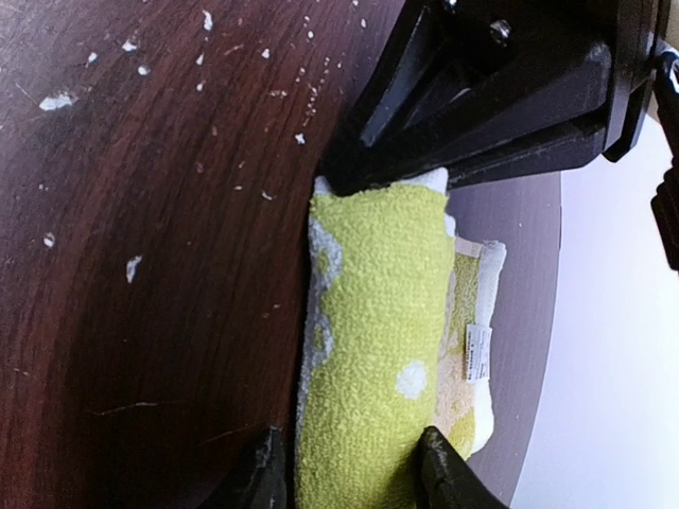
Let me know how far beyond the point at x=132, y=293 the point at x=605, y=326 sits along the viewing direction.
0.384 m
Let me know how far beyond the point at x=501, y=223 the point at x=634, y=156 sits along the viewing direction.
0.227 m
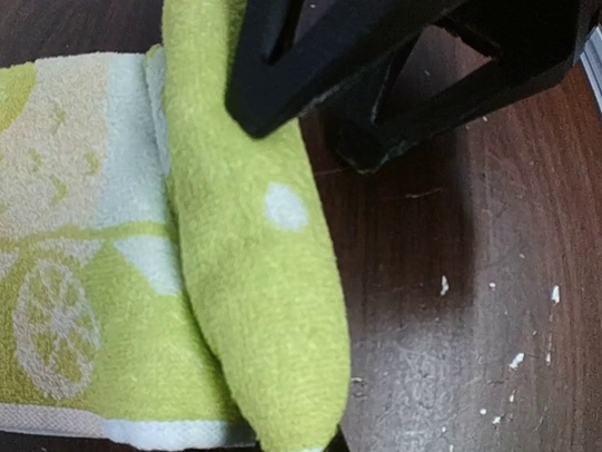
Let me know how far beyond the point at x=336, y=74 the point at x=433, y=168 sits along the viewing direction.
0.067 m
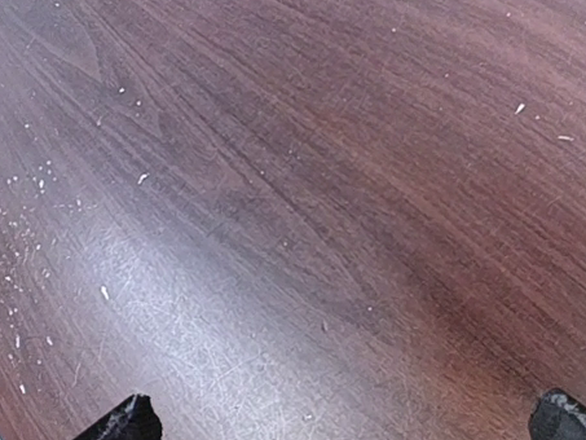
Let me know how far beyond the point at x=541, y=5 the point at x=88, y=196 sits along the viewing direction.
0.087 m
